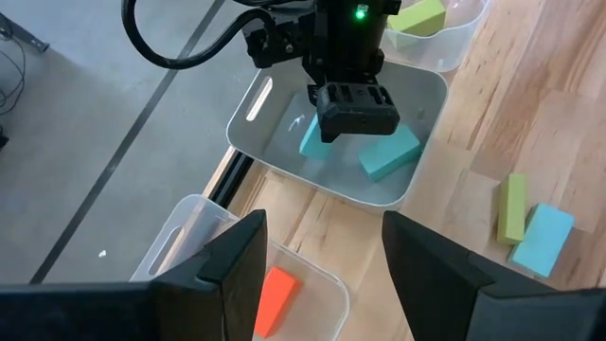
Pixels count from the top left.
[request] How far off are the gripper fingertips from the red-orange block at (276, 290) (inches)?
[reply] Looks like 8.5 inches.
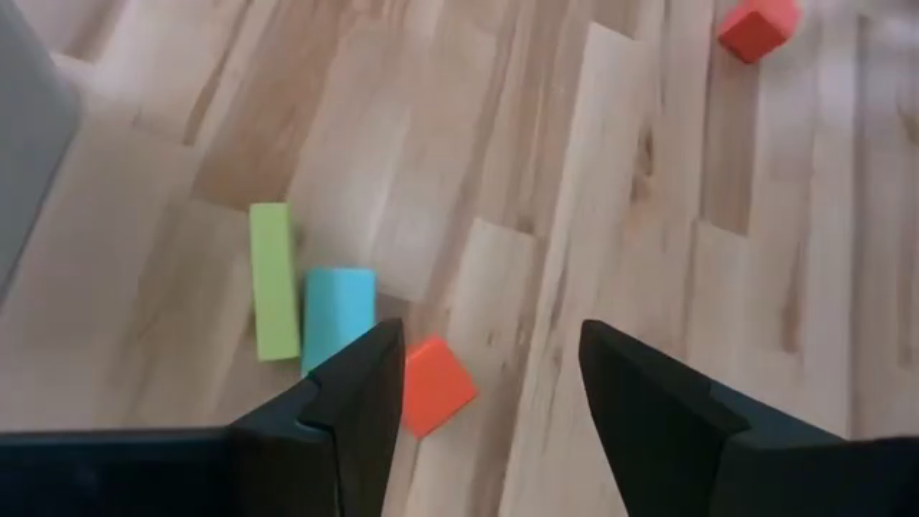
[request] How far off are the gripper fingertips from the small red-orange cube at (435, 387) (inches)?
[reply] Looks like 3.5 inches.
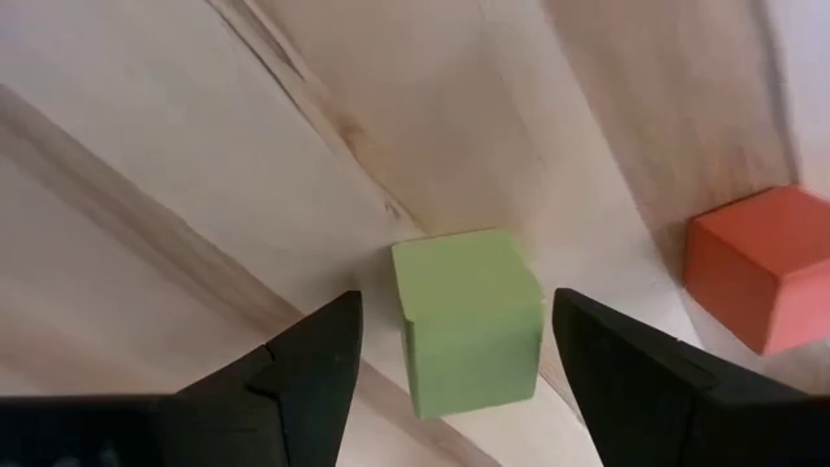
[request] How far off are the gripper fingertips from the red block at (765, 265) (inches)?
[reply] Looks like 2.8 inches.
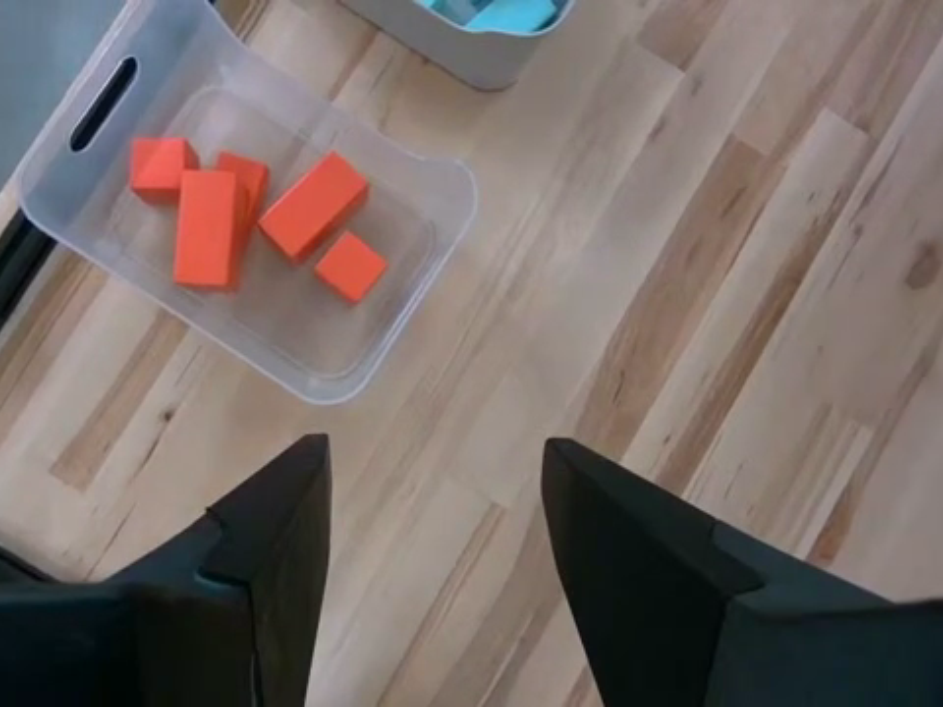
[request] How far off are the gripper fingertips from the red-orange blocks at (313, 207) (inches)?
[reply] Looks like 10.7 inches.
